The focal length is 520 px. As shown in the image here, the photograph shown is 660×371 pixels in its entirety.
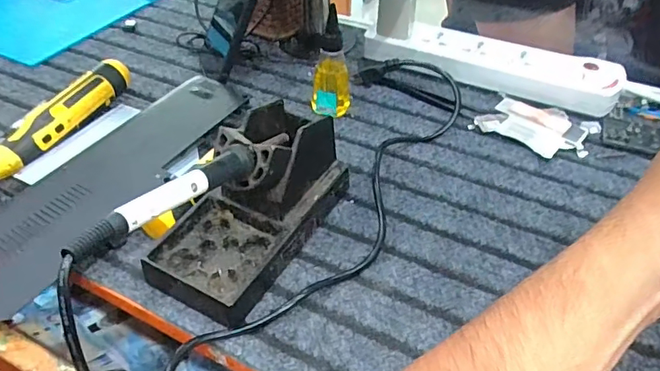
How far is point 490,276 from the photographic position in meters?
0.37

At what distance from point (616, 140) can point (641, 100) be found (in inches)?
3.09

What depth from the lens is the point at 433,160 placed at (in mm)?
467

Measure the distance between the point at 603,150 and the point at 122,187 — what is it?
42.1 cm

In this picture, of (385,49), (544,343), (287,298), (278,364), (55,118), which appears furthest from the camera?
(385,49)

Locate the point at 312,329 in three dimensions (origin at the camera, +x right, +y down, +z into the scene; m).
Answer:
(-0.011, 0.094, 0.336)

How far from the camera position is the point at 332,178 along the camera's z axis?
41.0 cm

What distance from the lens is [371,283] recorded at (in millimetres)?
365

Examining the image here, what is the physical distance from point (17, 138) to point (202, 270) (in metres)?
0.22

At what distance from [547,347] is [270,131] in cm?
25.9

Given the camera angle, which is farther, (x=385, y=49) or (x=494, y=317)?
(x=385, y=49)

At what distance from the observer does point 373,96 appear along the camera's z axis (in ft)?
1.78

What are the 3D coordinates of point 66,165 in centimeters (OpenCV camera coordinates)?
(-22.7, -1.7, 44.1)

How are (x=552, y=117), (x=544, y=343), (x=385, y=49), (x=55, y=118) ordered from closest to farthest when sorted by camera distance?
(x=544, y=343) → (x=55, y=118) → (x=552, y=117) → (x=385, y=49)

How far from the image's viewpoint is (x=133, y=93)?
21.15 inches

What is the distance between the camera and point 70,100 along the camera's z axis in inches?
18.38

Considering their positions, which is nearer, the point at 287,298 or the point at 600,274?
the point at 600,274

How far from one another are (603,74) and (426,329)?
0.34m

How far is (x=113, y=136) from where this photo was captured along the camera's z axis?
470mm

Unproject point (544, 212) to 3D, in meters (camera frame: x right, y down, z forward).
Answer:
(0.172, 0.022, 0.420)

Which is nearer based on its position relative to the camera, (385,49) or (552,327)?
(552,327)

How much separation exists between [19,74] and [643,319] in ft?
2.01

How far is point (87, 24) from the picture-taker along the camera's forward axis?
654mm
